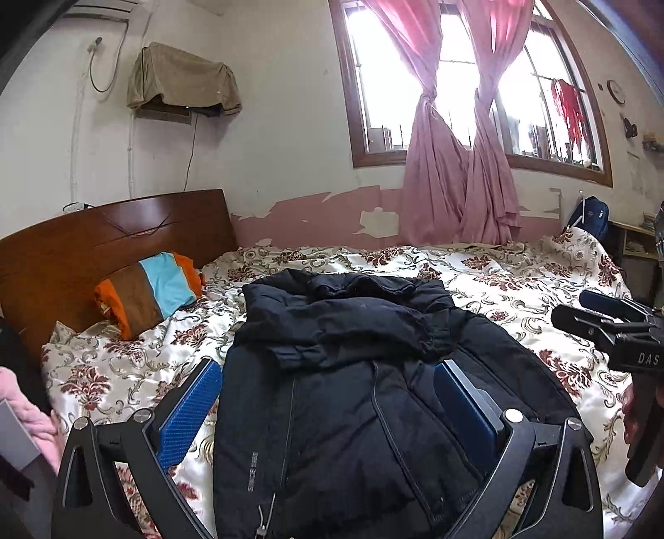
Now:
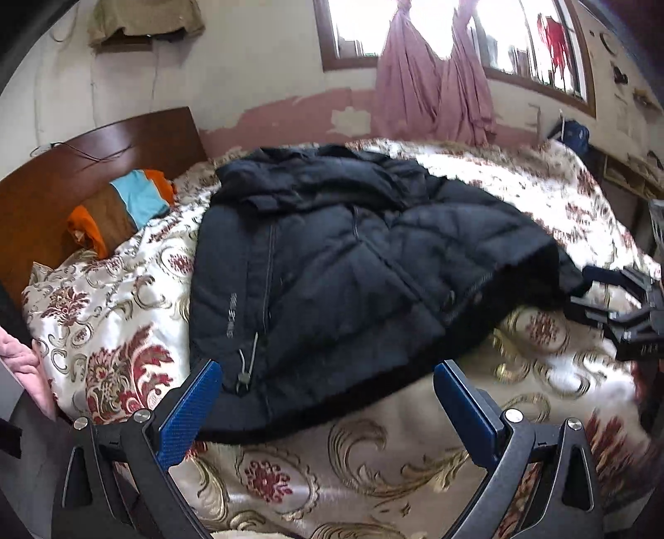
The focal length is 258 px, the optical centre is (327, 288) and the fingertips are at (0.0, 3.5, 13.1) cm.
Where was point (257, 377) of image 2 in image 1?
[272, 533]
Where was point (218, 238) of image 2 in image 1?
[241, 388]
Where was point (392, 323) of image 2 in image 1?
[388, 515]
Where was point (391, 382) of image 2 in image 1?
out of view
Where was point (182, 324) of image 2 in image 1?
[206, 466]
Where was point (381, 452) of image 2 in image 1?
out of view
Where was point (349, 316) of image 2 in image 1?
[354, 506]
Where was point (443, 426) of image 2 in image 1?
out of view
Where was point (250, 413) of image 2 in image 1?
out of view
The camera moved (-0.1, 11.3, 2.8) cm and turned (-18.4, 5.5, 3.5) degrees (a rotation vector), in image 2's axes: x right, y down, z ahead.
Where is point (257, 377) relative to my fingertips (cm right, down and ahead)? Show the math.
Same point in image 1: (272, 533)
Lens distortion: too large to triangulate
Depth ≈ 20.1 cm
Right of the camera ≈ -5.9 cm
Down from the camera ≈ 7.4 cm
Offset = (right, down, depth) - fingertips = (-5.9, 7.4, 20.1) - (0.0, 3.5, 13.1) = (-5.9, 3.9, 7.0) cm
Between the fingers? no
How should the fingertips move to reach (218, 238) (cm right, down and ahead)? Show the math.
Same point in image 1: (241, 388)
Lens distortion: too large to triangulate
Depth ≈ 32.7 cm
Right of the camera ≈ -14.9 cm
Down from the camera ≈ -6.9 cm
Offset = (right, down, depth) - fingertips = (-14.9, -6.9, 32.7) - (0.0, 3.5, 13.1) = (-14.9, -10.4, 19.6) cm
Between the fingers? no
